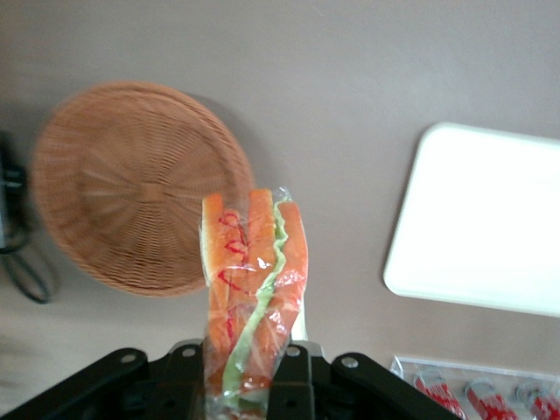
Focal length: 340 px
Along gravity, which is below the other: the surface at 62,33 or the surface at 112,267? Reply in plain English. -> The surface at 62,33 is lower.
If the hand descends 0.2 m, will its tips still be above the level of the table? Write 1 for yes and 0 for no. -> 1.
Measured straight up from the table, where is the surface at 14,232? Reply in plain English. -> It's 0.016 m up.
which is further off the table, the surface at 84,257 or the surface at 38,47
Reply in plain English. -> It's the surface at 84,257.
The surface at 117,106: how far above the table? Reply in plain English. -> Its height is 0.033 m.
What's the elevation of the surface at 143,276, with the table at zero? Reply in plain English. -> Its height is 0.037 m.
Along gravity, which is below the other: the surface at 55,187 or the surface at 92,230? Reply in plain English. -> The surface at 92,230 is lower.
